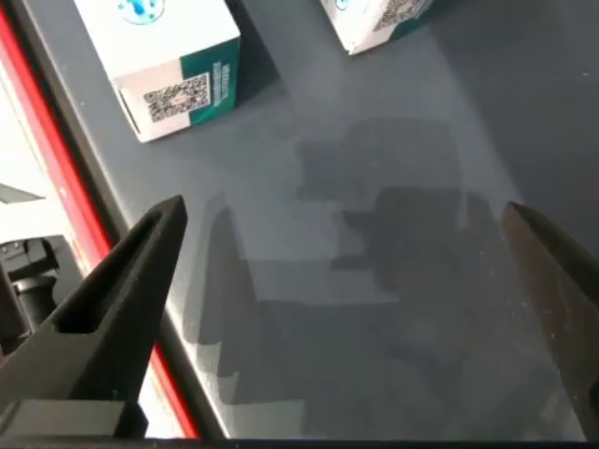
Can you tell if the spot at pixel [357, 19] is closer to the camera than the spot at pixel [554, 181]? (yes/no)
Yes

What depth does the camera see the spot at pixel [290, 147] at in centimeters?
That's 17.4 centimetres.

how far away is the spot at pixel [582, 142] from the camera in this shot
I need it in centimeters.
Estimated at 19.7 centimetres.

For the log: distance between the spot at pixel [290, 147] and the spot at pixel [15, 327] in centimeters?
About 37.8 centimetres.

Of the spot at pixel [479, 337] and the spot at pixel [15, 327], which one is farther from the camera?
It's the spot at pixel [15, 327].

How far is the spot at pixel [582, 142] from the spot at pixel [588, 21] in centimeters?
About 6.8 centimetres apart.

